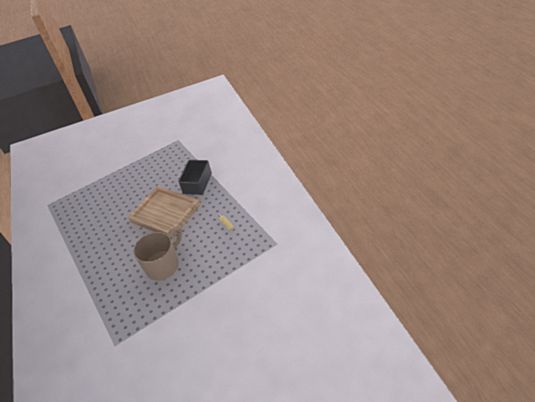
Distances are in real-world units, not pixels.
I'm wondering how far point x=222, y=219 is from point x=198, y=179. 15.6 centimeters
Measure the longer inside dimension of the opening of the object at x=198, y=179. 7.1 centimeters
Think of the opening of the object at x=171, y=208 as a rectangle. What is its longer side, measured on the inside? 10.3 centimeters
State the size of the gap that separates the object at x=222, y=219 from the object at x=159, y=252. 8.7 centimeters
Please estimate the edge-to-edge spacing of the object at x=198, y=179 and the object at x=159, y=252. 13.2 centimeters
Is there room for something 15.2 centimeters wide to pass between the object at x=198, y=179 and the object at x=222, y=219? nope
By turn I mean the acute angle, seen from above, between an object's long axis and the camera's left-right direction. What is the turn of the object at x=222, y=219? 55°
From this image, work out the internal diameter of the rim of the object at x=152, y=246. 6.9 centimeters
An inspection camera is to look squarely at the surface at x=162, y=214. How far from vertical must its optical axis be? 0°
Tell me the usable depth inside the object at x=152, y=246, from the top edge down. 5.6 centimeters
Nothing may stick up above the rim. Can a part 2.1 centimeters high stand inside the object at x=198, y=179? yep
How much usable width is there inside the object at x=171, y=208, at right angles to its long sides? 8.8 centimeters
